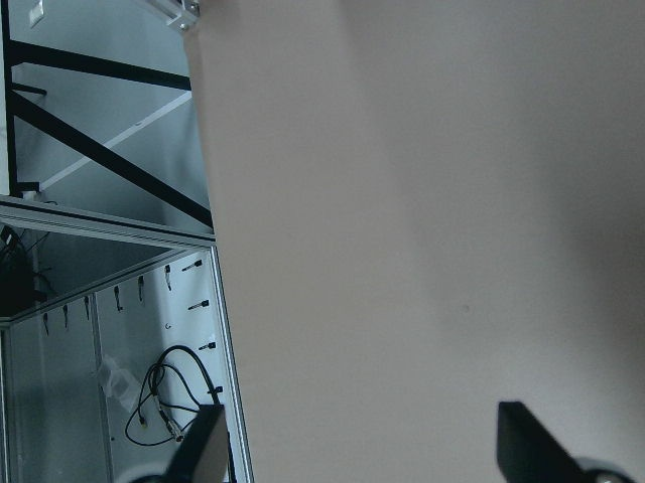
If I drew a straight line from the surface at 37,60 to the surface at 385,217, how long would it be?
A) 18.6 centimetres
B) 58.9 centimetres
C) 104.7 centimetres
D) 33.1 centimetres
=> C
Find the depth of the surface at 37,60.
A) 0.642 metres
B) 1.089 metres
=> B
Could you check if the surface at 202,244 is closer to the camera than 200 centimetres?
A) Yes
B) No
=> A
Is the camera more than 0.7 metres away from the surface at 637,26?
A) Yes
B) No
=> B
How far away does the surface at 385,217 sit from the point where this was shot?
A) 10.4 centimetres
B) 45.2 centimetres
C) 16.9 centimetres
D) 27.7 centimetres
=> B
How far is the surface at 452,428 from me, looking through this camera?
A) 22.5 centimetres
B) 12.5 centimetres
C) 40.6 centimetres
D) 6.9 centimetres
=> C
